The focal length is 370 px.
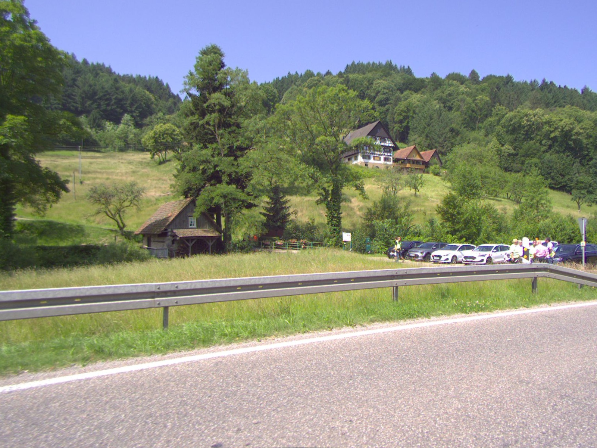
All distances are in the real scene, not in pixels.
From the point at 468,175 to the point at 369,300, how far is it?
48.6 m

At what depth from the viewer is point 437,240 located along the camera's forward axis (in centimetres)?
3781

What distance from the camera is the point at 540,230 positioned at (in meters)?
39.0

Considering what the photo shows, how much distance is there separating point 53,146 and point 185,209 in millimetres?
13002

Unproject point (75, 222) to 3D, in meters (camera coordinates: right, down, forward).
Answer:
(-31.40, -0.15, 52.33)

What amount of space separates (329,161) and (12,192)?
3362 centimetres

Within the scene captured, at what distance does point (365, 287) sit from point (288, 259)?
17.6 m

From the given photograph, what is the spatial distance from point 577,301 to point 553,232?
36.5m

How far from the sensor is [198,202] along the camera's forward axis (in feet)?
126

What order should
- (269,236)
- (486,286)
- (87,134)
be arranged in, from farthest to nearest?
(269,236) → (87,134) → (486,286)

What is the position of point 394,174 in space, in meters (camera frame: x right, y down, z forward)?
(18.53, -9.18, 70.51)

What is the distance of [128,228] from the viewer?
52.5m

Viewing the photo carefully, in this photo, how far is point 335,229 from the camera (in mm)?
49496

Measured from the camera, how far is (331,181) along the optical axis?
47707mm

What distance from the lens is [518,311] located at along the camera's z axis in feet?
22.0

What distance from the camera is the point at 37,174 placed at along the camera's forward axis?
102 ft

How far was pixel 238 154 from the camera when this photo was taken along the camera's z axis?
42.2 meters

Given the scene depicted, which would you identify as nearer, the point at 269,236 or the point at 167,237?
the point at 167,237

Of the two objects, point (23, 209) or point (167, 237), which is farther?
point (23, 209)

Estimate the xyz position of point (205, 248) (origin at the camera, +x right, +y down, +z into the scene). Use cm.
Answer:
(-1018, 253, 4016)

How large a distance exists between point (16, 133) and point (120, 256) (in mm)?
11001

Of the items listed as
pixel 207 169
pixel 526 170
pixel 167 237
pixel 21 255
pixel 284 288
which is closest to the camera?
pixel 284 288

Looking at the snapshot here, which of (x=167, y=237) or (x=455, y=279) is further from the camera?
(x=167, y=237)
